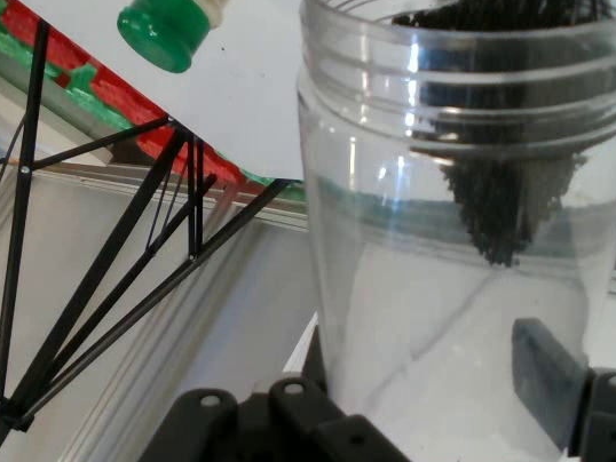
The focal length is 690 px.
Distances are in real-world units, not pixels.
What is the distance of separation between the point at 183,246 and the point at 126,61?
0.607 m

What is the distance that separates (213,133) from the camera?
0.754 m

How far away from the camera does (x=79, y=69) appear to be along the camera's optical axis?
1100mm

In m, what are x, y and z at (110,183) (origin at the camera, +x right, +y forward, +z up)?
(-0.480, 1.683, 0.116)

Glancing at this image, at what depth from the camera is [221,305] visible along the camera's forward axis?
3.692 ft

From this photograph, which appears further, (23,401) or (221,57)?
(23,401)

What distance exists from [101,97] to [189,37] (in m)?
0.827

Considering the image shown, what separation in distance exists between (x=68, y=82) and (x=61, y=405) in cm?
58.6

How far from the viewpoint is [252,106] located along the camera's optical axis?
61.4 cm

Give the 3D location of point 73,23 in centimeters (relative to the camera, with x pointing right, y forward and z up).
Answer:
(-22.3, 66.4, 19.8)

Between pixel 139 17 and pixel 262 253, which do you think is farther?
pixel 262 253

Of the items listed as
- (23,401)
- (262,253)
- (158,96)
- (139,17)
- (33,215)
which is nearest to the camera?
(139,17)

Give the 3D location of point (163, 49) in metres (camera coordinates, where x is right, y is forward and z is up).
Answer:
(-0.062, 0.297, 0.078)

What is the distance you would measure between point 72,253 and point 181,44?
1540 mm

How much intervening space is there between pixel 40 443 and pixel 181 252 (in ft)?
1.427

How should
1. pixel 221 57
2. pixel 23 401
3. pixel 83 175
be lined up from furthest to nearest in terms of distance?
pixel 83 175
pixel 23 401
pixel 221 57

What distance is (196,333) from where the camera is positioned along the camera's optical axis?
1124 millimetres

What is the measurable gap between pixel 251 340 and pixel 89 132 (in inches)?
19.79

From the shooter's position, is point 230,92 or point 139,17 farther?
point 230,92

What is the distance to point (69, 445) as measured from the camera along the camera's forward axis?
112.7 centimetres

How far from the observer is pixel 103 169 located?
5.561ft

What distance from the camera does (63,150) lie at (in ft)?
4.138

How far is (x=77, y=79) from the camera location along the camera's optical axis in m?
1.118
